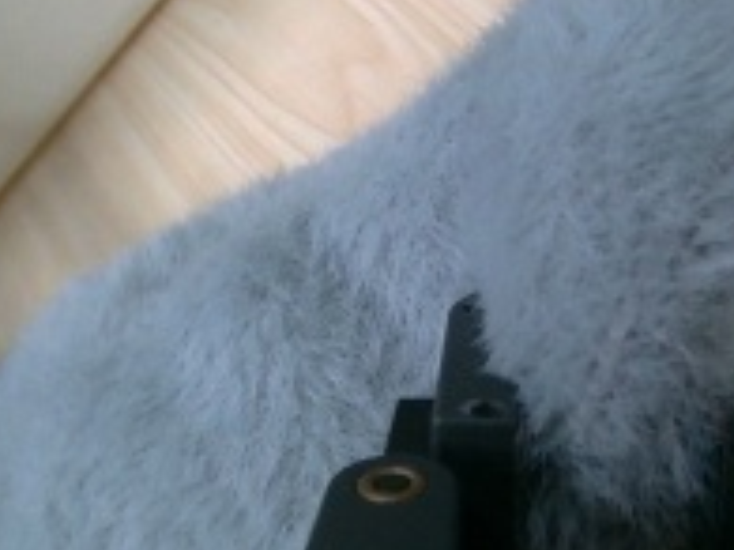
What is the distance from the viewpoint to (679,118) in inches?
3.23

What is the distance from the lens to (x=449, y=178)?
0.363ft

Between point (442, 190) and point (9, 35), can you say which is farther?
point (9, 35)

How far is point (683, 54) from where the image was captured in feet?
0.279

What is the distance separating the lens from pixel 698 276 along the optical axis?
0.075m

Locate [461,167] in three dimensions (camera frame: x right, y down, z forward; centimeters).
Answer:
(1.3, -1.4, 10.8)

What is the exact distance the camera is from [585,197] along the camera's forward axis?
3.30 inches

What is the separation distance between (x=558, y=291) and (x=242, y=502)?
65 mm

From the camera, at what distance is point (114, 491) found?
0.525ft

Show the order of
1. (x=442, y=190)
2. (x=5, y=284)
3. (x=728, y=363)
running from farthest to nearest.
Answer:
(x=5, y=284), (x=442, y=190), (x=728, y=363)

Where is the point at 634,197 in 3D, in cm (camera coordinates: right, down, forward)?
(2.7, -0.8, 8.0)

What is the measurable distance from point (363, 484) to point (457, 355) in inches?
0.81

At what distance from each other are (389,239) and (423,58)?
0.108 meters

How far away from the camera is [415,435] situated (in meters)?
0.085

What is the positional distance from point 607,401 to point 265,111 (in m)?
0.189

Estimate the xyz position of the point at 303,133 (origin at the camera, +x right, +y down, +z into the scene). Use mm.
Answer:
(-17, -39, 235)

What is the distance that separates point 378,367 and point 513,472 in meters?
0.039

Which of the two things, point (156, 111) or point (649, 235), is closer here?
point (649, 235)

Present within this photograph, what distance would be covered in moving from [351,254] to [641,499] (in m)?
0.068

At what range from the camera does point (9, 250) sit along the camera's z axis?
30.6 cm

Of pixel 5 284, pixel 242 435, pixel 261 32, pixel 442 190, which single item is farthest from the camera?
pixel 5 284

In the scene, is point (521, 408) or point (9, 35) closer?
point (521, 408)

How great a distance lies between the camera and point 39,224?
0.300m
